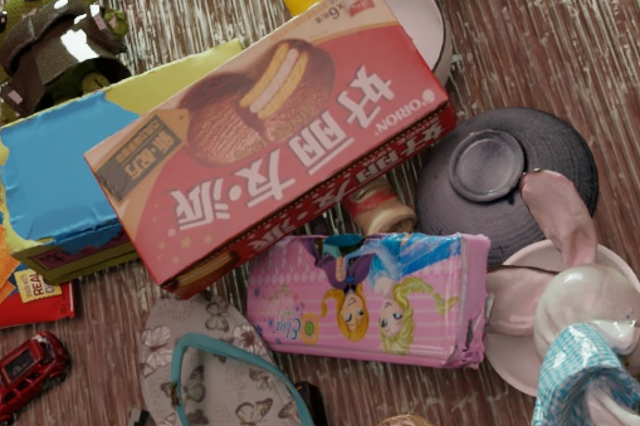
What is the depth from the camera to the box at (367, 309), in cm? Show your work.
Edge pixels: (246, 292), (486, 302)
True size parallel to the image plane ≈ 16.3 cm
Size in the image = √((486 − 246)² + (302 − 292)²) = 240 px
Focal length ≈ 1150 px
Distance = focal length × true size ÷ size in the image = 1150 × 16.3 ÷ 240 = 78.1 cm
